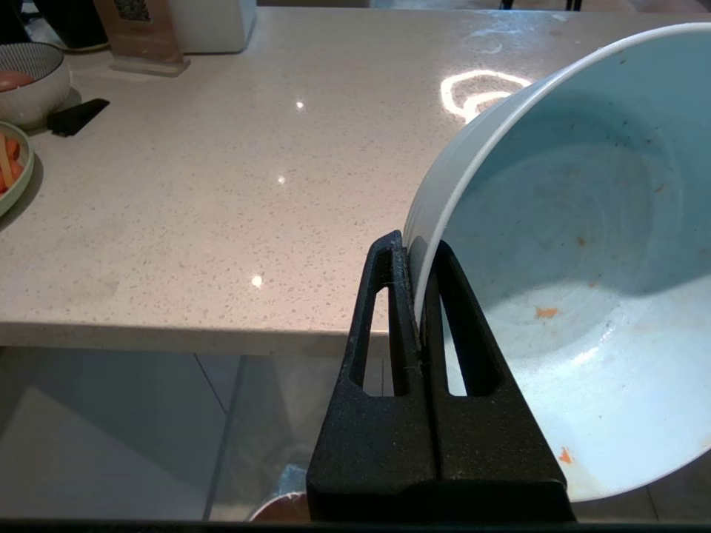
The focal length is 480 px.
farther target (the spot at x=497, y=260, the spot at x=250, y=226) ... spot at x=250, y=226
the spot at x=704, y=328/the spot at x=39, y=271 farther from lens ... spot at x=39, y=271
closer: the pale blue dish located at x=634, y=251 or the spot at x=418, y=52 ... pale blue dish located at x=634, y=251
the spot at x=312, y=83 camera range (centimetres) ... 58.5
